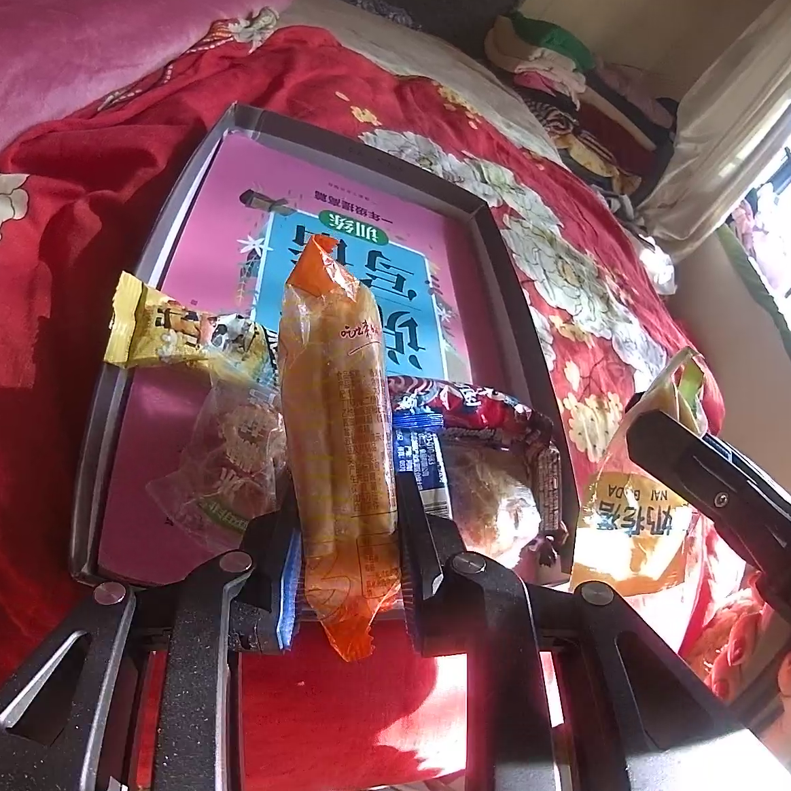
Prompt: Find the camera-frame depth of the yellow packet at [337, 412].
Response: 9.7 centimeters.

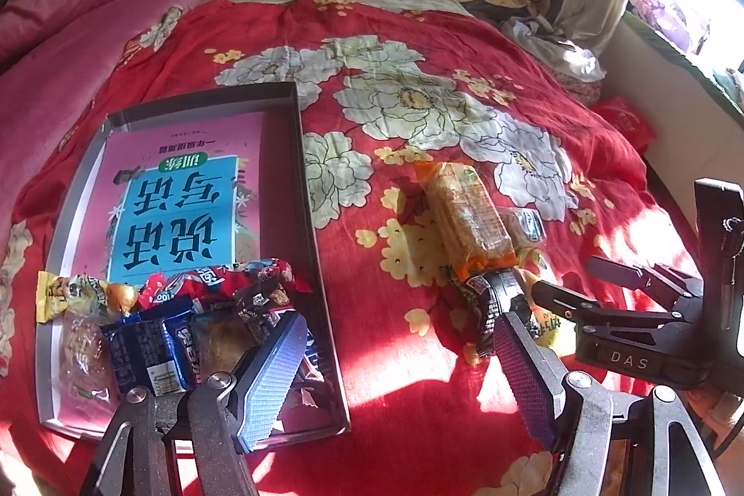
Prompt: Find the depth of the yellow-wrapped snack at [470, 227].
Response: 21.7 centimeters.

